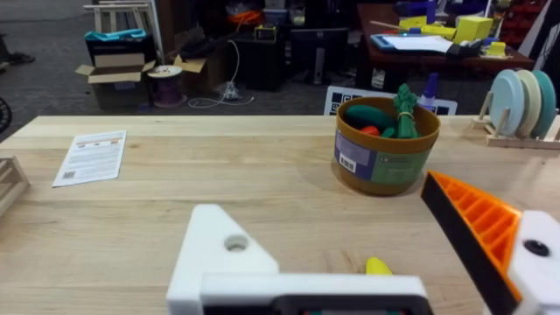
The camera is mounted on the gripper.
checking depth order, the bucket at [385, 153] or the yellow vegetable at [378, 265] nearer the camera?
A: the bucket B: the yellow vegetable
B
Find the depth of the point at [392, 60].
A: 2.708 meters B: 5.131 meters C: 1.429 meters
C
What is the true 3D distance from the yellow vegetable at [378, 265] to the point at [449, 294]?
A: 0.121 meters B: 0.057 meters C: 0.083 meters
C
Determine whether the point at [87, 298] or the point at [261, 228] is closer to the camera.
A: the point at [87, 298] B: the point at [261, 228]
A
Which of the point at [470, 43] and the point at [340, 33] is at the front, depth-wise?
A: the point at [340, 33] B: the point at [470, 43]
B
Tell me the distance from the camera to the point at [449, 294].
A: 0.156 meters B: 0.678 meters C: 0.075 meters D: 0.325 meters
D
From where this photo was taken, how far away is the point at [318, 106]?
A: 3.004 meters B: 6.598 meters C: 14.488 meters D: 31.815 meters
A
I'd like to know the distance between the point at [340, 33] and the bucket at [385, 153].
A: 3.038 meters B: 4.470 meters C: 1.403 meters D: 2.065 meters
A
